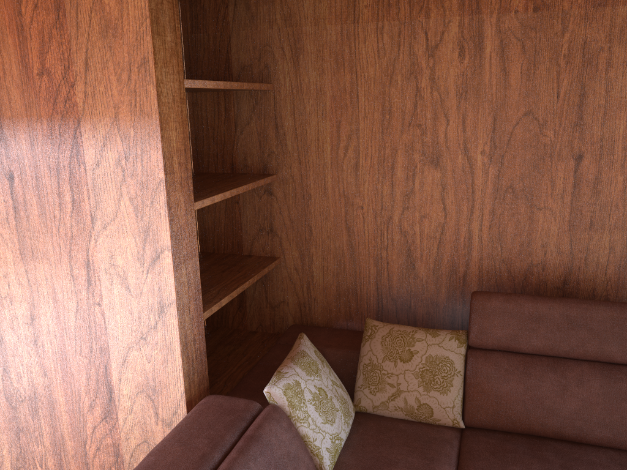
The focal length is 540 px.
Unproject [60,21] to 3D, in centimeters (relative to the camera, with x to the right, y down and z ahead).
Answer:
(-75, -62, 155)

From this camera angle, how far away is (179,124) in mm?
1624

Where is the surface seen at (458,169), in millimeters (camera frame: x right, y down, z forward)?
(533, -268, 2131)

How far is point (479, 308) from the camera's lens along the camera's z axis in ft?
6.60

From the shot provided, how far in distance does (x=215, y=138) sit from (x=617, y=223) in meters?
1.67

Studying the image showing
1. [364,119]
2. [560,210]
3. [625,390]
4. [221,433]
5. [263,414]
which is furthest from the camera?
[364,119]

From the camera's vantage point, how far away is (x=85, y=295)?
1.77 meters

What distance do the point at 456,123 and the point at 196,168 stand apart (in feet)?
3.83

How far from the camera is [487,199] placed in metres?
2.12

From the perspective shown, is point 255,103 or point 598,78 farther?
point 255,103

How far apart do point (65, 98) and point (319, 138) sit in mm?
1001

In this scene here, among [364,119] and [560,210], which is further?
[364,119]

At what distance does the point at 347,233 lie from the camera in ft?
7.67

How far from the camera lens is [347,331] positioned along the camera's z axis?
7.87 ft

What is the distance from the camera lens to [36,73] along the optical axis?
63.7 inches

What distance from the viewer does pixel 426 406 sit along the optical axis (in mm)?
1960

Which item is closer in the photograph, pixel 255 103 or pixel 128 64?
pixel 128 64

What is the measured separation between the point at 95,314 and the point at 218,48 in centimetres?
122

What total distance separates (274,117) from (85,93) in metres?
0.88

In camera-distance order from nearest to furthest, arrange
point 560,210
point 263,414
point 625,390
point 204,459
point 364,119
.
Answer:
point 204,459
point 263,414
point 625,390
point 560,210
point 364,119

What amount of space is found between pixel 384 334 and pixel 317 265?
1.59ft

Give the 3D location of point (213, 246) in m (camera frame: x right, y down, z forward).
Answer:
(-0.51, 0.04, 2.56)

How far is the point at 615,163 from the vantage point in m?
1.96
